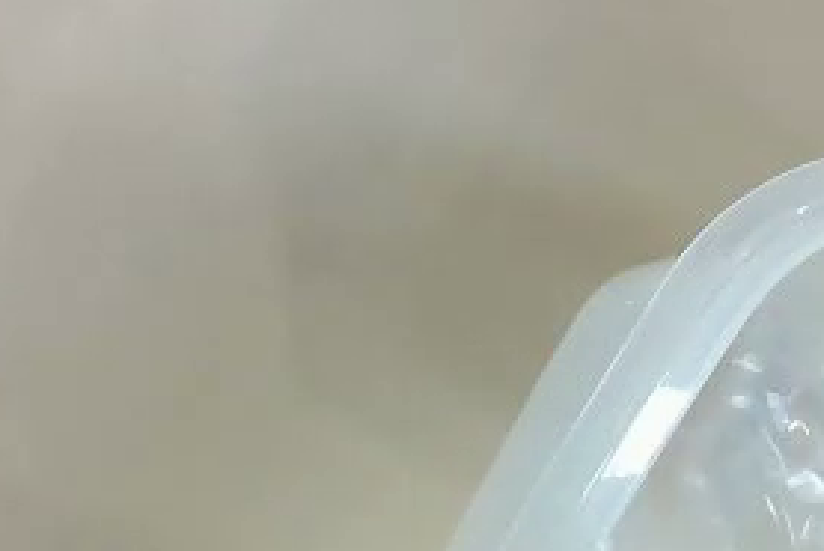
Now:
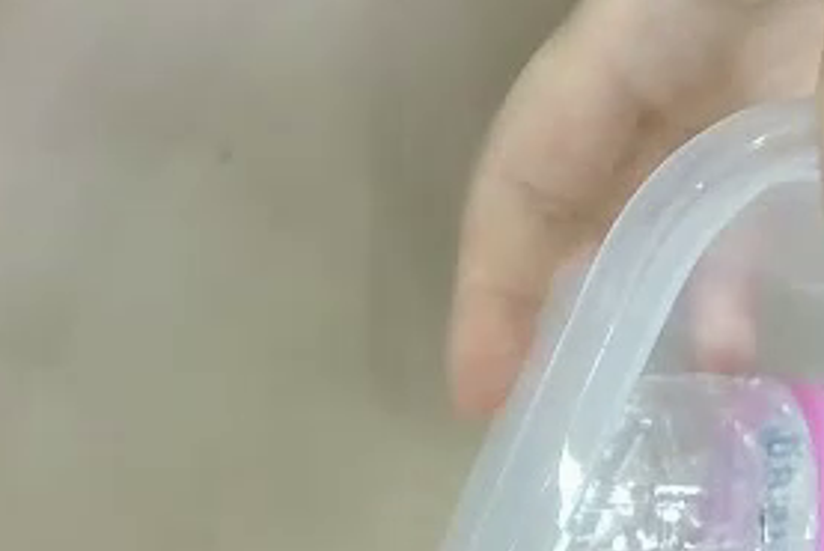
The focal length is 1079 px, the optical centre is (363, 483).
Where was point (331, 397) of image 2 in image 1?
[356, 14]
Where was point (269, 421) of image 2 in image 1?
[294, 40]
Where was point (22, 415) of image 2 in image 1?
[39, 50]
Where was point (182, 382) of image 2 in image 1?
[205, 5]
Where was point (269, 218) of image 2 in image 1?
out of view
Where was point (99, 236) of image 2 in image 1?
out of view
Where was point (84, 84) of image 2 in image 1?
out of view
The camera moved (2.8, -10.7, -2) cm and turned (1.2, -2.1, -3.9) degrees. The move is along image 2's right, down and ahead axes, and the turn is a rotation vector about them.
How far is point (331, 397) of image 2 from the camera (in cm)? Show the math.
Match in image 1: (356, 14)
Lens distortion: too large to triangulate
Depth ≈ 32.5 cm
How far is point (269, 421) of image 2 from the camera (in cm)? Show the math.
Match in image 1: (294, 40)
Lens distortion: too large to triangulate
Depth ≈ 32.6 cm
